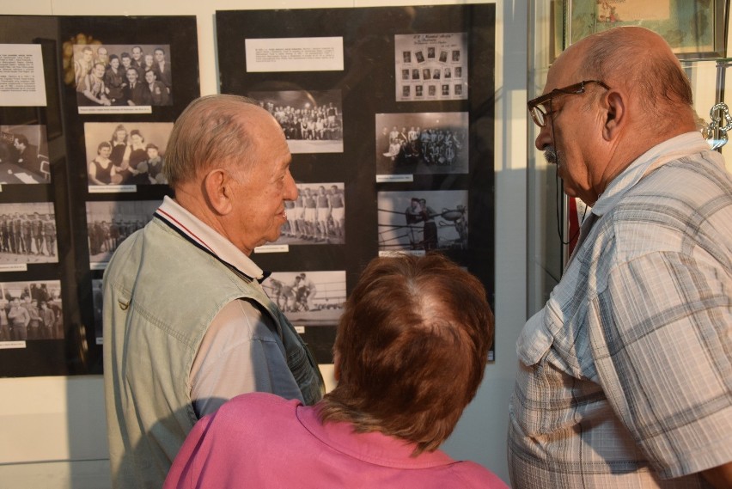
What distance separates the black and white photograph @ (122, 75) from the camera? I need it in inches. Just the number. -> 75.1
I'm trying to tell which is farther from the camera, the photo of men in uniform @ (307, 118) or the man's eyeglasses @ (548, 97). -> photo of men in uniform
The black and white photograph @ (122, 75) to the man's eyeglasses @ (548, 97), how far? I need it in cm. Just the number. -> 88.8
